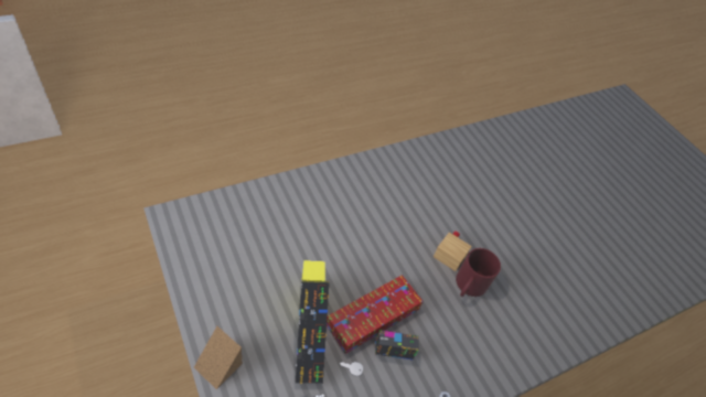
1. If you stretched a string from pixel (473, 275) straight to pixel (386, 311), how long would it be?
20.2 centimetres
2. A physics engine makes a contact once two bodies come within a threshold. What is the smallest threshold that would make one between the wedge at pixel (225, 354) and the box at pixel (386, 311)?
18.0 centimetres
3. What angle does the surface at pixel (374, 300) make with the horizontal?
0°
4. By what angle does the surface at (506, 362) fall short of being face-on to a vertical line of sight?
0°
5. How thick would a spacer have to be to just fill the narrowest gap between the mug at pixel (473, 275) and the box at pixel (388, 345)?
14.4 centimetres
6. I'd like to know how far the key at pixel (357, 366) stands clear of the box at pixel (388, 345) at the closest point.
3.6 centimetres
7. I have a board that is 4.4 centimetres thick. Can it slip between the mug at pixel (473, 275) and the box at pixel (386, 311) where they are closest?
yes
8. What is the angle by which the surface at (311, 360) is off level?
40°
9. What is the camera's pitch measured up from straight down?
40°
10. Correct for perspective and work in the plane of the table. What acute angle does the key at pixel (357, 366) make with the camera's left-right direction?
18°
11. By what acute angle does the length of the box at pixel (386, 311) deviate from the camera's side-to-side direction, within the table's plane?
34°
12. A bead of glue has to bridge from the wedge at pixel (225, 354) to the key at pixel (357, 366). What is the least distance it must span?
18.7 centimetres
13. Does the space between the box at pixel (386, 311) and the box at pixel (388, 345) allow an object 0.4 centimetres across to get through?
yes
